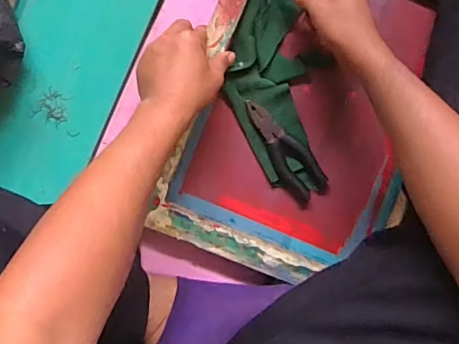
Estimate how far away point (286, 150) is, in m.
0.602
